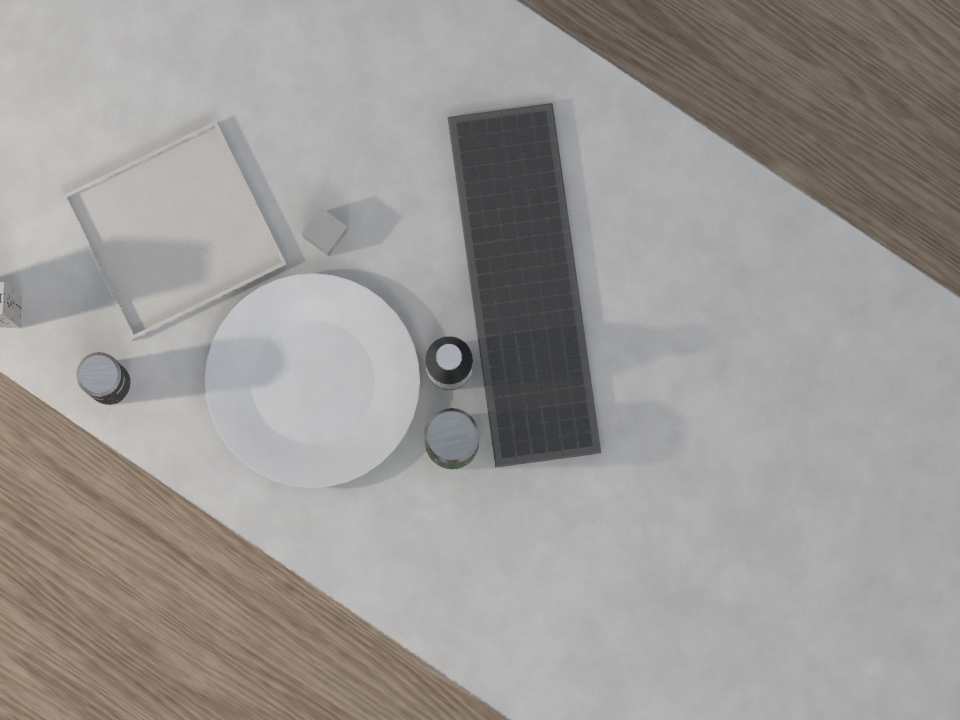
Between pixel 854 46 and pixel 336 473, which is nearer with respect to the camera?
pixel 336 473

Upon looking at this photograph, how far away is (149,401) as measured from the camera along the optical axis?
4.53 m

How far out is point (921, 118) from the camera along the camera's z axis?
208.00 inches

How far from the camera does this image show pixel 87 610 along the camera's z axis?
5217 millimetres

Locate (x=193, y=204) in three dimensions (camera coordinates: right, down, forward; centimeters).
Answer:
(-35.1, -19.1, 455.1)

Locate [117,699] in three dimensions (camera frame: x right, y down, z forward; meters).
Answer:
(-0.508, 0.476, 5.206)

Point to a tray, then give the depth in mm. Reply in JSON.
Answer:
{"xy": [174, 230], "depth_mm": 4548}

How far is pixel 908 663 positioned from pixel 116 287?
106.8 centimetres

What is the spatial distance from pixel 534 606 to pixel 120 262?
0.66 m

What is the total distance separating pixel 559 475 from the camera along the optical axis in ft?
14.85

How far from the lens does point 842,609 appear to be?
4.51 metres

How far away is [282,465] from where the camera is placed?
451.0 cm

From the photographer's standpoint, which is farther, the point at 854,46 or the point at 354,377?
the point at 854,46

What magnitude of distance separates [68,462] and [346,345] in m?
0.83

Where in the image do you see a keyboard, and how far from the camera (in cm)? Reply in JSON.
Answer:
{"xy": [524, 285], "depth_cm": 453.2}

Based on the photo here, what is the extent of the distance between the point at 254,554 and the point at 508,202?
2.957 feet

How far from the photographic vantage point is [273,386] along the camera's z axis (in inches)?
178.36

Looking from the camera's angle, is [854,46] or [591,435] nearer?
[591,435]

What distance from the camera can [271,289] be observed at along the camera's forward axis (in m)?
4.52
